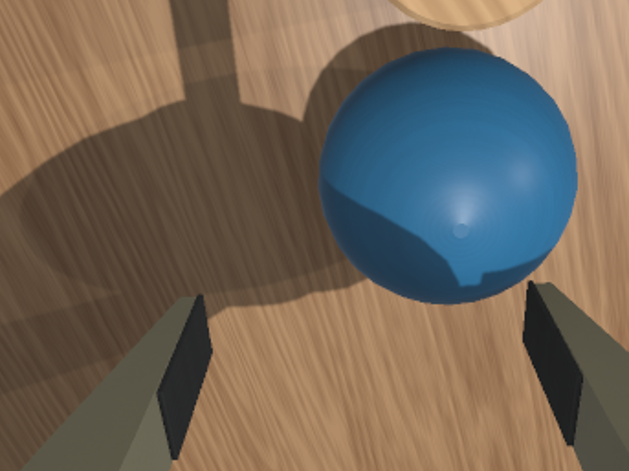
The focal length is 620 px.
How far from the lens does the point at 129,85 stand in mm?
195

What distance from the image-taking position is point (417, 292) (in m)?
0.151

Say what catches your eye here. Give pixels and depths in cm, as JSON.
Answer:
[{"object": "ball", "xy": [448, 176], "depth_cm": 13.1}]

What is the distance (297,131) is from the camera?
19.6cm

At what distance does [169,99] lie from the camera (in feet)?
0.641

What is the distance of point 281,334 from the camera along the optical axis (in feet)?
0.752

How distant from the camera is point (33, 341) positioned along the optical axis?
0.783ft

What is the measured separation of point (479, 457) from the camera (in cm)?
24.7

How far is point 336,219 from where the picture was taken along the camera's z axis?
5.99 inches
